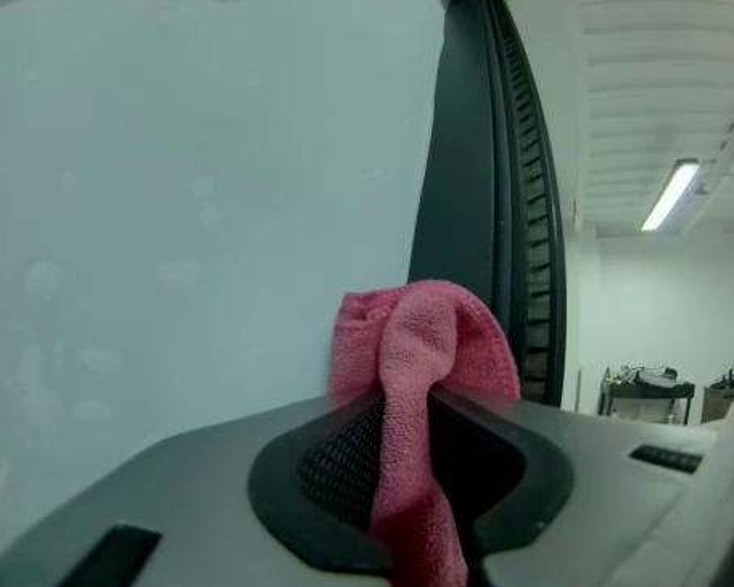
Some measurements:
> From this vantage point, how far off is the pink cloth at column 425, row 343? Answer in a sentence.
In camera coordinates, the pink cloth at column 425, row 343 has a depth of 11 cm.
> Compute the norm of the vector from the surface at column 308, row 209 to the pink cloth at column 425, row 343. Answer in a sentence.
The straight-line distance between the surface at column 308, row 209 and the pink cloth at column 425, row 343 is 8 cm.
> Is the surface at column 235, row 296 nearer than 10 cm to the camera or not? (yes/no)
Yes.
